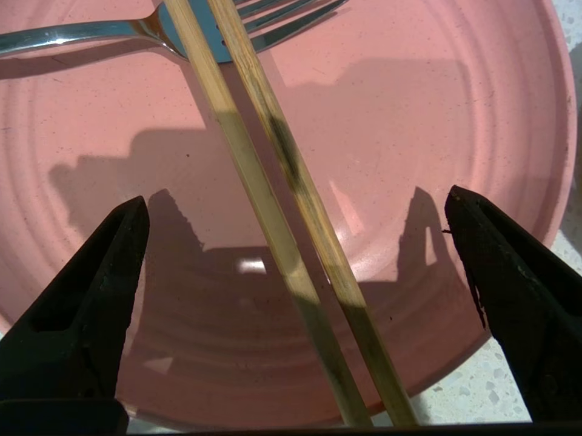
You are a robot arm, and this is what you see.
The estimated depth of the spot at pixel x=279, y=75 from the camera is 5.8 inches.
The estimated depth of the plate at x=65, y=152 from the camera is 5.4 inches.
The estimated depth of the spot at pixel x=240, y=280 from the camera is 5.5 inches.
